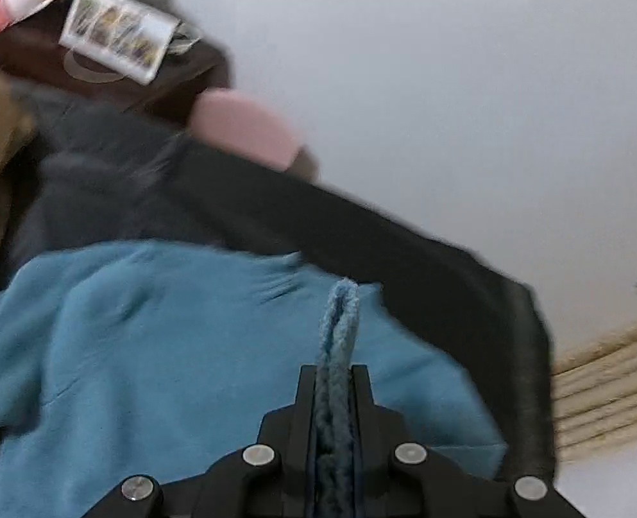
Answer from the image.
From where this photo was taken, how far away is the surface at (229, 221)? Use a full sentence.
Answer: The distance between the lens and the surface at (229, 221) is 409 mm.
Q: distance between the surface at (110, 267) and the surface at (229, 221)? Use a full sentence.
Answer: The estimated distance from the surface at (229, 221) to the surface at (110, 267) is 138 mm.
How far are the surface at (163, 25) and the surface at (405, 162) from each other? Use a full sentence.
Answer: distance from the surface at (163, 25) to the surface at (405, 162) is roughly 628 mm
